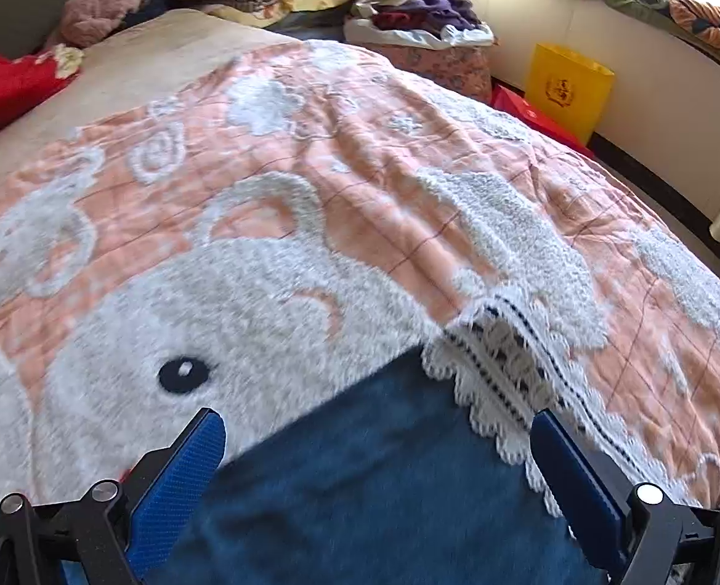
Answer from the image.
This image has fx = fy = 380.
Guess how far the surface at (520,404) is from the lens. It's about 16 centimetres away.
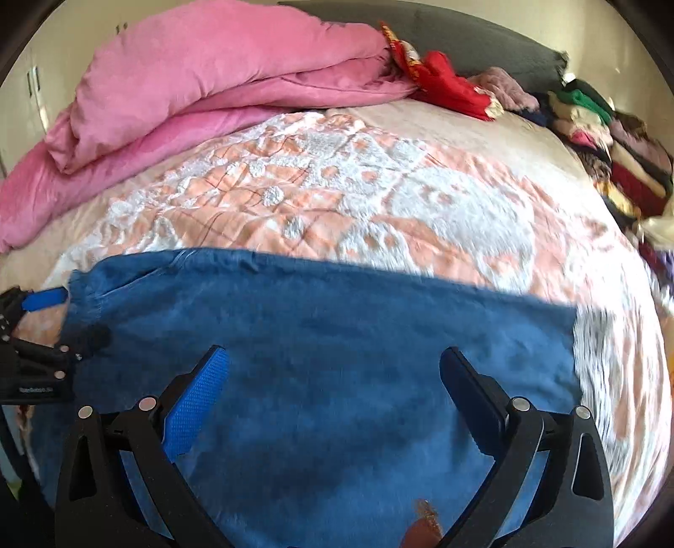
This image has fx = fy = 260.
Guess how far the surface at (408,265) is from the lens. It's about 20 centimetres away.
